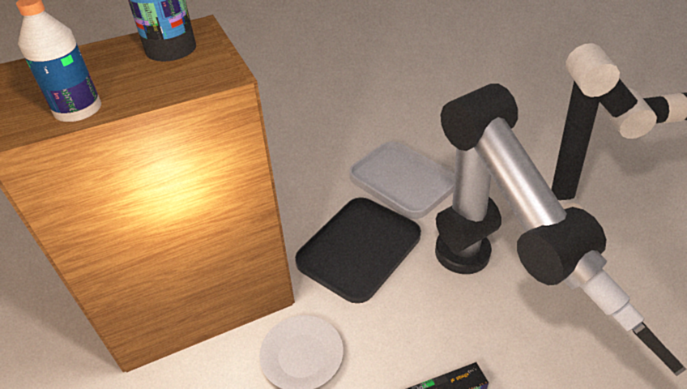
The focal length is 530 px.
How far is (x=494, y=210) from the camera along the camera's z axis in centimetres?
124.9

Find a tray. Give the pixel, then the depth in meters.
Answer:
[403, 179], 1.569 meters

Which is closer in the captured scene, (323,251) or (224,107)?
(224,107)

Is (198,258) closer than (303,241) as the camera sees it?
Yes

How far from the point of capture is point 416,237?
1405 millimetres

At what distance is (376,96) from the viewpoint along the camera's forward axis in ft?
6.197

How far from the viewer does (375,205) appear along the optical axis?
1.485m

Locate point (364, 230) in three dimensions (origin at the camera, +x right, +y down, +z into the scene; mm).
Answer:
(58, 97, 1430)

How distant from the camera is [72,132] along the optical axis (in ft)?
2.514

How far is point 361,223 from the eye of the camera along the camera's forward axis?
4.755 ft

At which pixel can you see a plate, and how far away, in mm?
(300, 352), 1175 mm

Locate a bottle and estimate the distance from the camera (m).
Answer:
(57, 63), 0.724 m

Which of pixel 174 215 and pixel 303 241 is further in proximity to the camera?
pixel 303 241

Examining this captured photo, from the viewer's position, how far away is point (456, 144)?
109.8 centimetres

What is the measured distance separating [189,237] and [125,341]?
29.4 cm

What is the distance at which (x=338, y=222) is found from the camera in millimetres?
1455

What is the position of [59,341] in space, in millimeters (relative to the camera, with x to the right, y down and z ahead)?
(-651, 337, 1221)

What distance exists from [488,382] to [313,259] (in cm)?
51.5

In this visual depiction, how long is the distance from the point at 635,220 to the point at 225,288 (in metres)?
1.083

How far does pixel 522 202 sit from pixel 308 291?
1.859 feet
